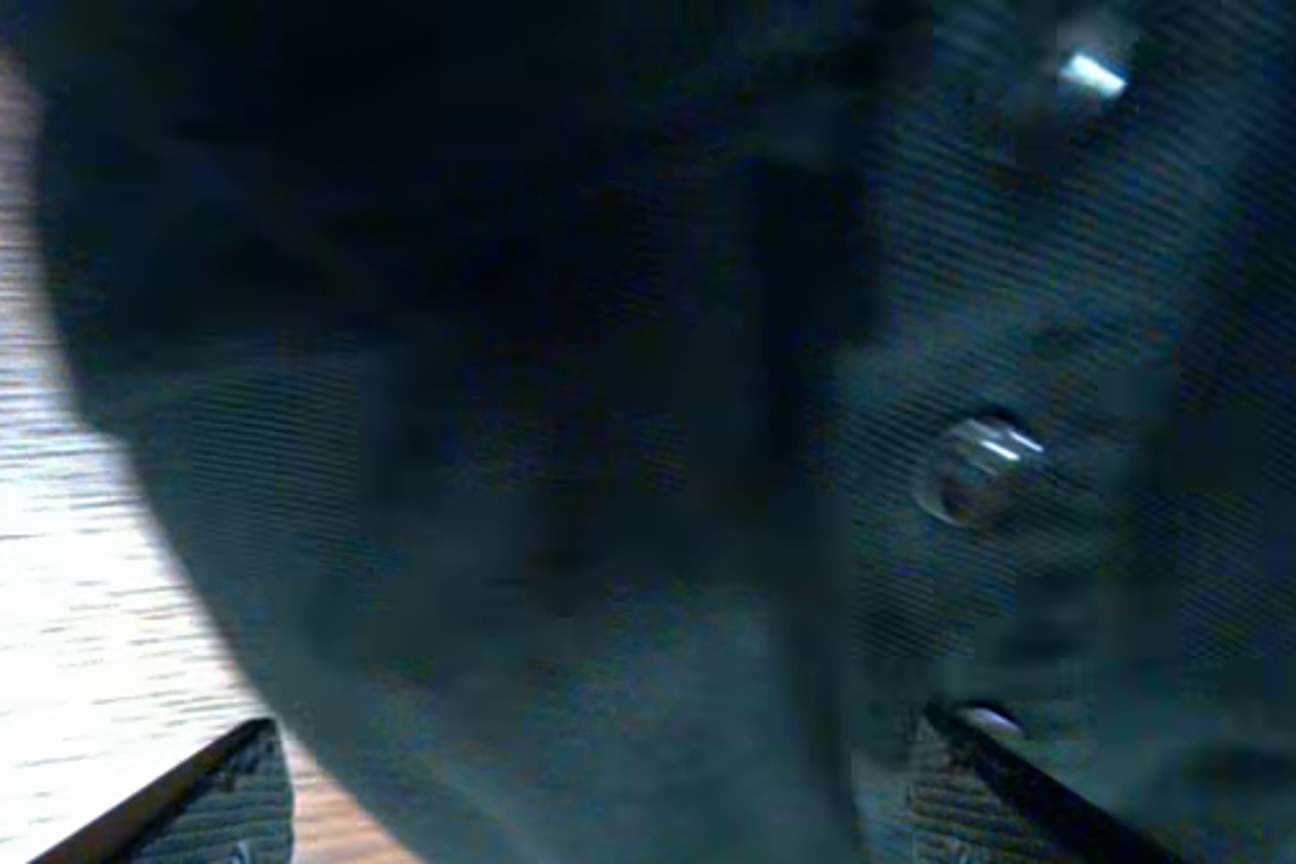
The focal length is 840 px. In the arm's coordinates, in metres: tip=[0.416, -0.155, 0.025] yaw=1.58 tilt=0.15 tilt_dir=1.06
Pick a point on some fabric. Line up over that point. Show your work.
Fabric: pixel (549, 286)
Going straight down, the gripper lands at: (577, 618)
Error right in the image ≈ -0.003 m
Error up in the image ≈ 0.046 m
Image right, in the arm's axes = (cos(yaw), sin(yaw)) = (cos(1.58), sin(1.58)) = (-0.009, 1.000)
Image up, in the arm's axes = (-sin(yaw), cos(yaw)) = (-1.000, -0.009)
Move = error right × image right + error up × image up = -0.003 × (-0.009, 1.000) + 0.046 × (-1.000, -0.009) = (-0.046, -0.003) m
New position = tip + move = (0.416, -0.155) + (-0.046, -0.003) = (0.370, -0.158) m
Length of the move = √((-0.046)² + (-0.003)²) = 0.046 m
Lined up before the move (within 0.02 m)? 0.046 ≥ 0.02, so no
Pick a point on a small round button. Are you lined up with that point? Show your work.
Small round button: pixel (983, 453)
Going straight down, the gripper lands at: (577, 618)
Error right in the image ≈ 0.051 m
Error up in the image ≈ 0.026 m
Image right, in the arm's axes = (cos(yaw), sin(yaw)) = (cos(1.58), sin(1.58)) = (-0.009, 1.000)
Image up, in the arm's axes = (-sin(yaw), cos(yaw)) = (-1.000, -0.009)
Move = error right × image right + error up × image up = 0.051 × (-0.009, 1.000) + 0.026 × (-1.000, -0.009) = (-0.026, 0.051) m
New position = tip + move = (0.416, -0.155) + (-0.026, 0.051) = (0.390, -0.104) m
Length of the move = √((-0.026)² + 0.051²) = 0.057 m
Lined up (within 0.02 m)? 0.057 ≥ 0.02, so no
